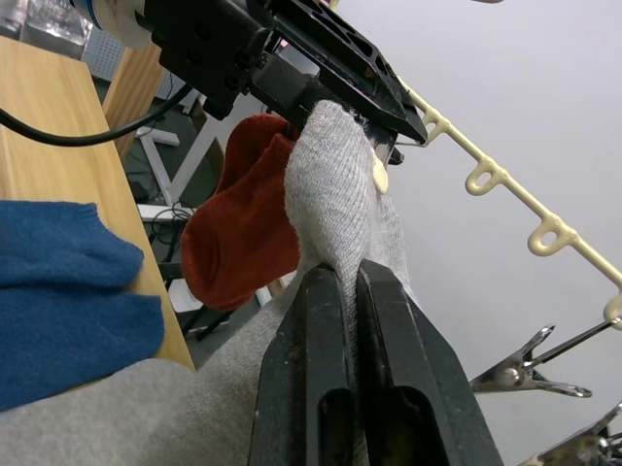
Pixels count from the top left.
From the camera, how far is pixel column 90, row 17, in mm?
155 millimetres
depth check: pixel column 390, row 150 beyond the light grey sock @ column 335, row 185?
yes
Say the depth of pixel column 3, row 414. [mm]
222 millimetres
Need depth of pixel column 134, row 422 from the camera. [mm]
264 millimetres
